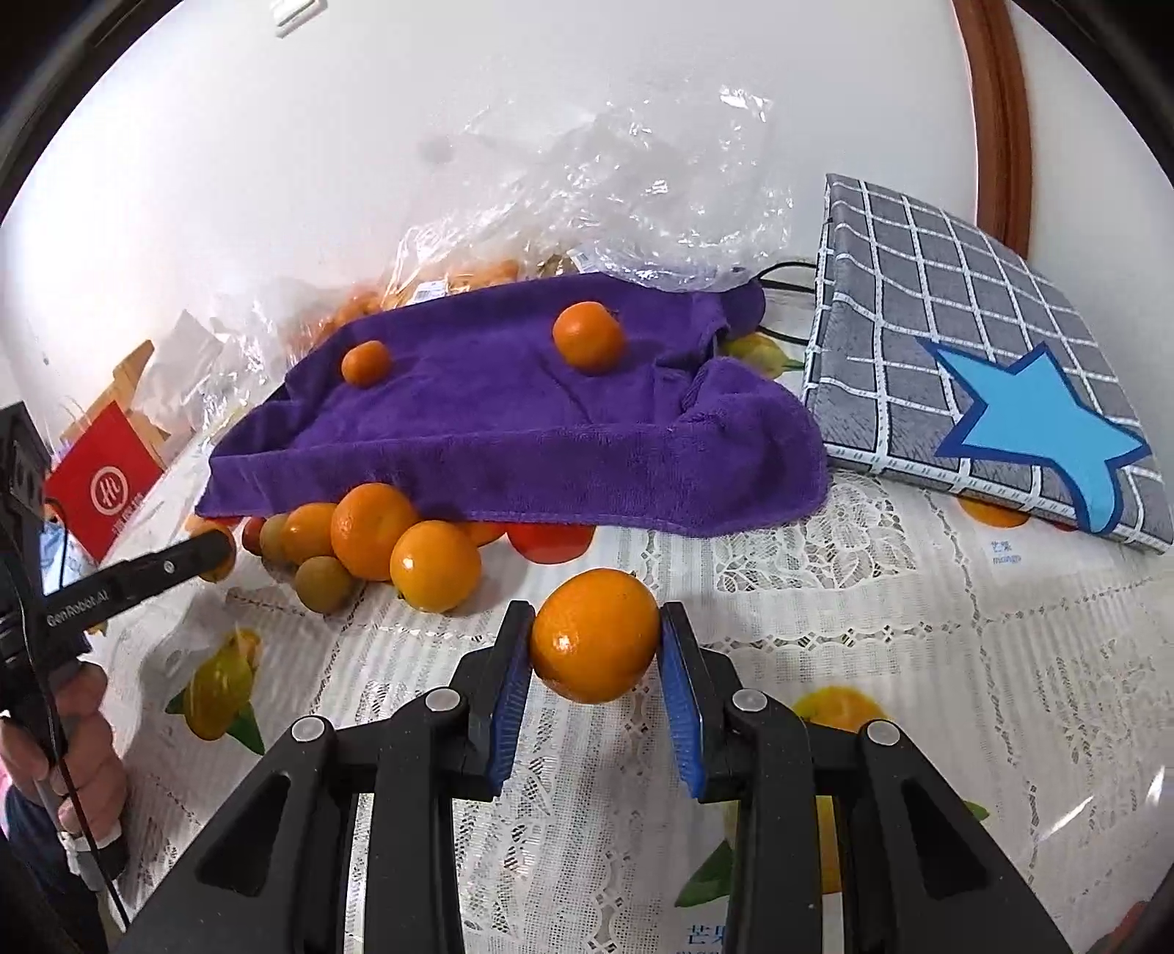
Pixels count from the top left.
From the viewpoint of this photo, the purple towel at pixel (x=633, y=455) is 16cm away.
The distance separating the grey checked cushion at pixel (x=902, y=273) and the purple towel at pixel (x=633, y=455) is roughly 25cm.
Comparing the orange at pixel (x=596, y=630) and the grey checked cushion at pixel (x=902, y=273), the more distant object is the grey checked cushion.
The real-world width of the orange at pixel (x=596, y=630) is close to 3cm.
